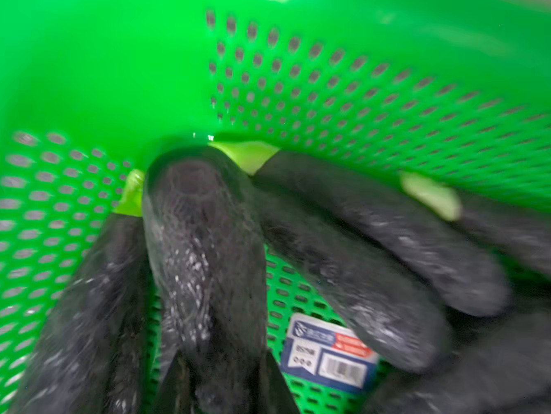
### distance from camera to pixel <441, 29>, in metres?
Approximately 0.09 m.

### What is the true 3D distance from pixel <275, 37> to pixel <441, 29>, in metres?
Approximately 0.05 m.

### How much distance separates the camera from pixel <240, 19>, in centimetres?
Approximately 9 cm.

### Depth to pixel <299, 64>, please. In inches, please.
Approximately 4 in.

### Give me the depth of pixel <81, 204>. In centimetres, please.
Approximately 11 cm.

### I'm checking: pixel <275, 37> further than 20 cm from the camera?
No.

